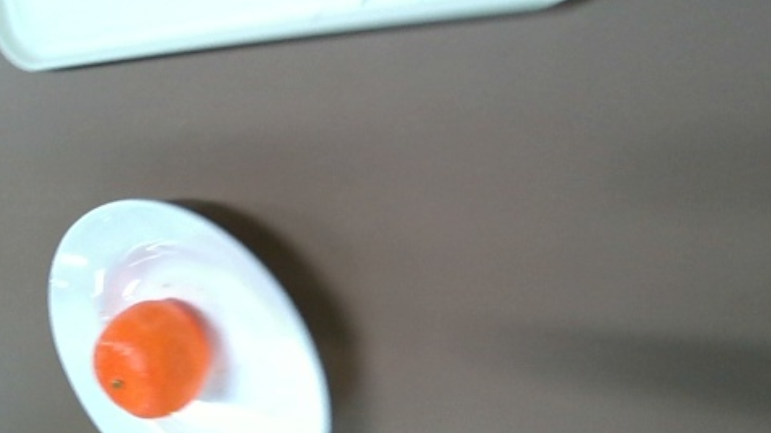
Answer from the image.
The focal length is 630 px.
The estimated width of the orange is 7.1 cm.
